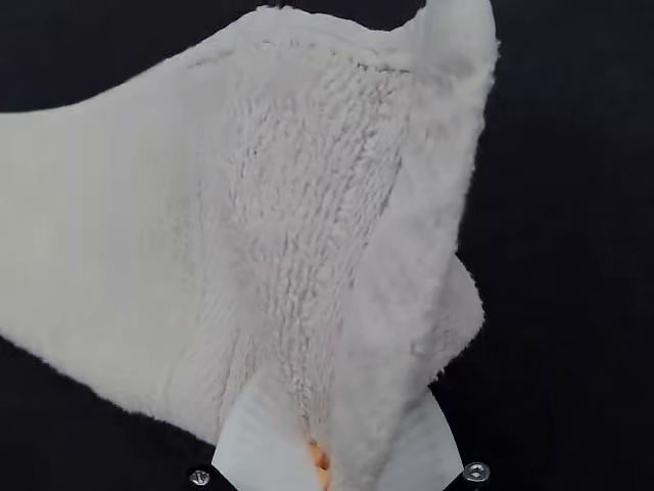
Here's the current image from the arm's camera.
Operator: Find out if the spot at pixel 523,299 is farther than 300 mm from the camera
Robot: nope
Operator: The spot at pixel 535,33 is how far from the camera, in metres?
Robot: Roughly 0.186 m.
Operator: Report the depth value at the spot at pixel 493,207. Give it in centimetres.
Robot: Roughly 17.6 cm.
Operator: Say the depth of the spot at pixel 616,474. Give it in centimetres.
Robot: 14.0 cm or so.
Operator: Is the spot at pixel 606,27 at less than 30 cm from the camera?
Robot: yep
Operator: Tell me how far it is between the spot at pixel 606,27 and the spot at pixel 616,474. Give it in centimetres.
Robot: Best guess: 16.3 cm.
